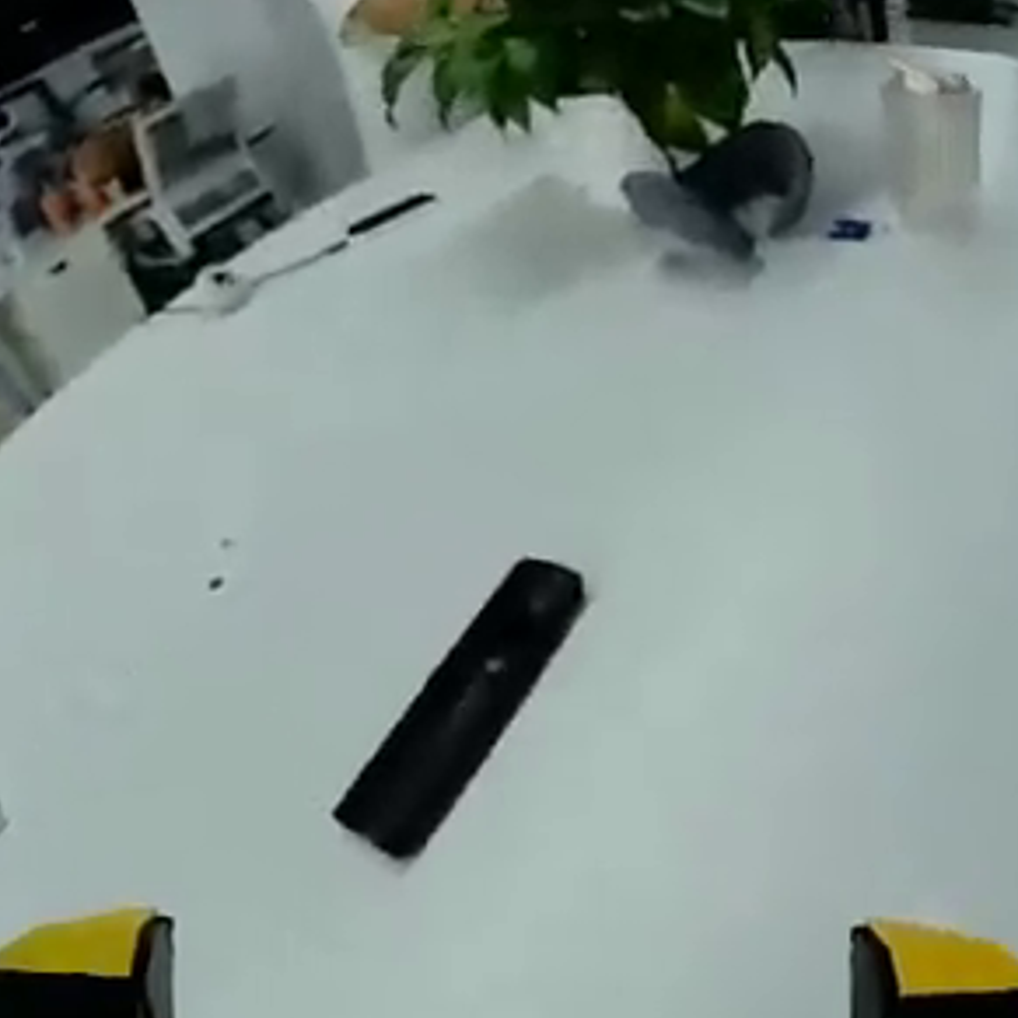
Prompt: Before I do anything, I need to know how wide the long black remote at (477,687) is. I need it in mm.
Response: 39 millimeters.

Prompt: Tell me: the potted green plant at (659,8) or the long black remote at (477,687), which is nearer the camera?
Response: The long black remote.

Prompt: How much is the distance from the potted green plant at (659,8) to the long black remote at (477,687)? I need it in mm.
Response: 504 millimeters.

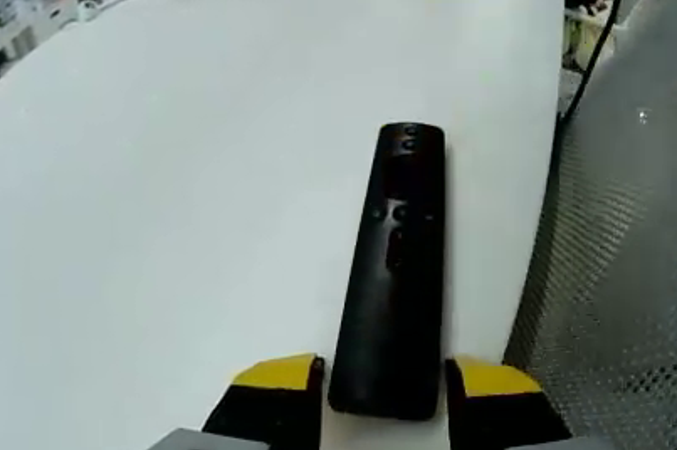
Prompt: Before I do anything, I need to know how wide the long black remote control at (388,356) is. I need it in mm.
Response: 35 millimeters.

